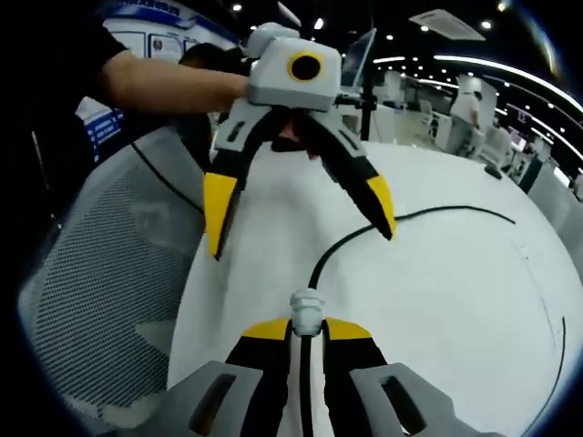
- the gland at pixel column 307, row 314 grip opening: 1.9 cm
